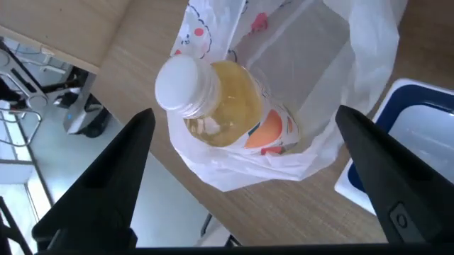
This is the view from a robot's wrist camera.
**Question:** Is the bottle's width under 5 cm? (Y/N)
**Answer:** N

**Question:** The bottle or the bag, which one's closer?
**Answer:** bottle

